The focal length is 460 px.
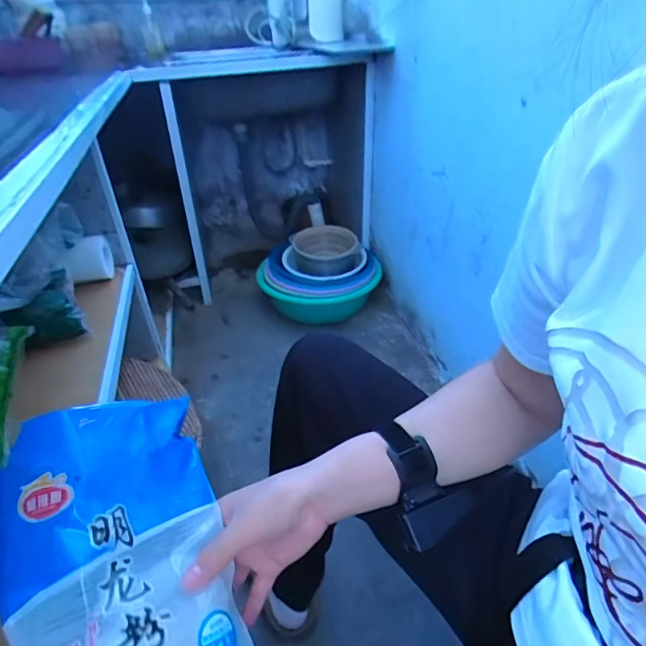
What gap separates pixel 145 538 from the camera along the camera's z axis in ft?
1.064

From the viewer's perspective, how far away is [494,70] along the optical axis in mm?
1042

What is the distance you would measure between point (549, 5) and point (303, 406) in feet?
3.280

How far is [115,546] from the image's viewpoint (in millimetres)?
308

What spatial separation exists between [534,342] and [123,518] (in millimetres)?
314

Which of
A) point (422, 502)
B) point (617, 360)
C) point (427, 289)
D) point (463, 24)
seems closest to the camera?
point (617, 360)

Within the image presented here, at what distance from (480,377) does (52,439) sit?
35.3 cm

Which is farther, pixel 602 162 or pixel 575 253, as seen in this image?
pixel 575 253

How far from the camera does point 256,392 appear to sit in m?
1.312

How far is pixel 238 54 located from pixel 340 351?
1715 mm

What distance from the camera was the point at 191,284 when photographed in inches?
64.57

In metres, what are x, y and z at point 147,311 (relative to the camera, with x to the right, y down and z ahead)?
(-0.411, -0.027, 1.077)

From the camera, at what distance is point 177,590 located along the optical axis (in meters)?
0.320

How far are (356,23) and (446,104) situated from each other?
515 millimetres

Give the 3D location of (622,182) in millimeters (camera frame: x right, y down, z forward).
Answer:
(135, -63, 207)

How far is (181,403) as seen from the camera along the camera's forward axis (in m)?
0.390

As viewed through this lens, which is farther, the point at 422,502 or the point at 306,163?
the point at 306,163

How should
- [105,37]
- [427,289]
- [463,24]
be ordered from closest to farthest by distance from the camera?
1. [463,24]
2. [427,289]
3. [105,37]

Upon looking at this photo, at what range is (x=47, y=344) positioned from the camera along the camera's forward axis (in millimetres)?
690

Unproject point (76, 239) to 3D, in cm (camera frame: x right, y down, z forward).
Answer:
(-44.2, -15.0, 82.4)

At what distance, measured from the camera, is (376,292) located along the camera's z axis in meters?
1.563

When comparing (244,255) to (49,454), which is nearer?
(49,454)
